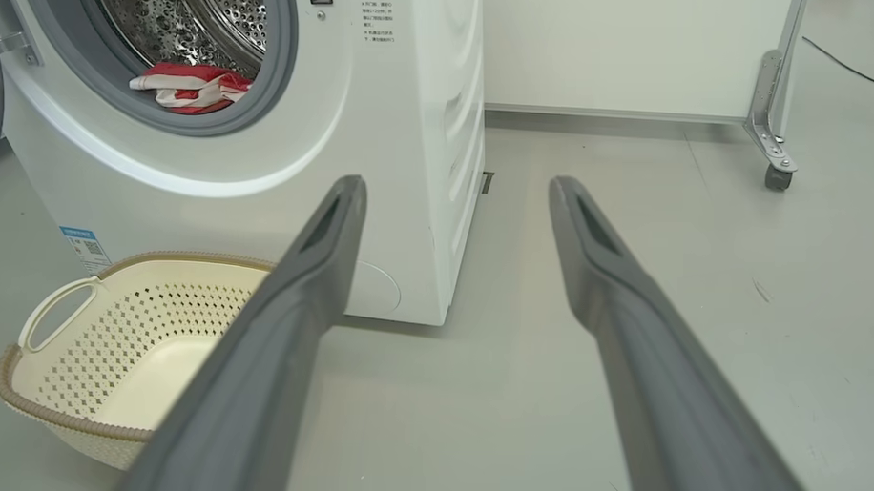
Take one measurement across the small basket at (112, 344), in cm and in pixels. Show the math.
Actual size ≈ 24.6 cm
Edge pixels: (52, 429), (178, 253)
Apparent size = √((178 − 52)² + (429 − 253)²) = 216 px
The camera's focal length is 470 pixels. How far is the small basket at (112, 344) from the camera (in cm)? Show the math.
Distance from the camera = focal length × actual size / apparent size = 470 × 24.6 / 216 = 53.5 cm
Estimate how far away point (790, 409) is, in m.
0.541
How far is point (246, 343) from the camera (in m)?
0.071
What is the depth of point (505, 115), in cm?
128.6
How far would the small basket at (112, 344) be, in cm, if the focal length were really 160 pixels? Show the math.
Distance from the camera = focal length × actual size / apparent size = 160 × 24.6 / 216 = 18.2 cm
